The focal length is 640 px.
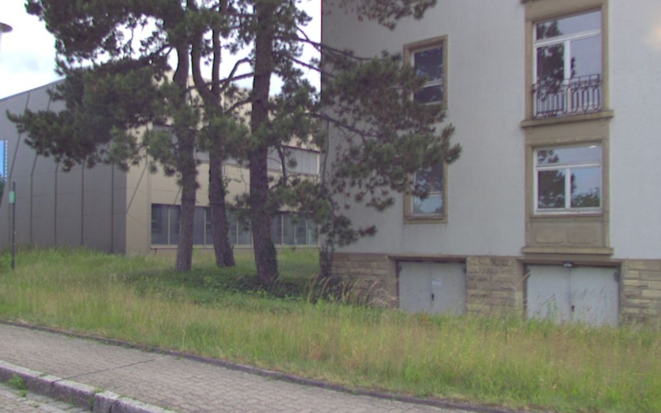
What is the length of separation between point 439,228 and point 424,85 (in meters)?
5.84

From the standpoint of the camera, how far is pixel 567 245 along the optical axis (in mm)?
18053

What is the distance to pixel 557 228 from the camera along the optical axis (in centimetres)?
1824

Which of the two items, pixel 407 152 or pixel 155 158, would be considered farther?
pixel 407 152

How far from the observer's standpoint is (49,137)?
17.6 m

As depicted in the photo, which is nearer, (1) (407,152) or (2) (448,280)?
(1) (407,152)

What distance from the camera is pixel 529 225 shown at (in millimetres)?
18674

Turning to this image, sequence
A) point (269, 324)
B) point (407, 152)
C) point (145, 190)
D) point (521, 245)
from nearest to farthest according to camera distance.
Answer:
point (269, 324)
point (407, 152)
point (521, 245)
point (145, 190)

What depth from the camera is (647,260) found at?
16.9 meters

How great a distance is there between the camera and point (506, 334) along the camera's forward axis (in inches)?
303

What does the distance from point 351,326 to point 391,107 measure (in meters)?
9.74

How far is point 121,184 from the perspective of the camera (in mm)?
30275

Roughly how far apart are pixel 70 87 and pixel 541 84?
1392 centimetres

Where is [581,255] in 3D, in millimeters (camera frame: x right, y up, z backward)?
(6623, -1264, -17864)

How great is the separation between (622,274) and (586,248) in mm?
1092

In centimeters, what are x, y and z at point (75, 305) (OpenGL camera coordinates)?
(-462, -174, -1114)

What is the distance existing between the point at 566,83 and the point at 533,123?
51.3 inches

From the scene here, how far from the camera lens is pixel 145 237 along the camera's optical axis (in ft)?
101

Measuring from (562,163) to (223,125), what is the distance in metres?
9.93

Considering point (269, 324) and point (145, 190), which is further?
point (145, 190)

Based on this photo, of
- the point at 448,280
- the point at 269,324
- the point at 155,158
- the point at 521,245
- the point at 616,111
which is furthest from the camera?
the point at 448,280

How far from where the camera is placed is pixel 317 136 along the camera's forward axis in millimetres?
14492

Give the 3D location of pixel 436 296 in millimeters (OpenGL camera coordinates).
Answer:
(3309, -2790, -20706)
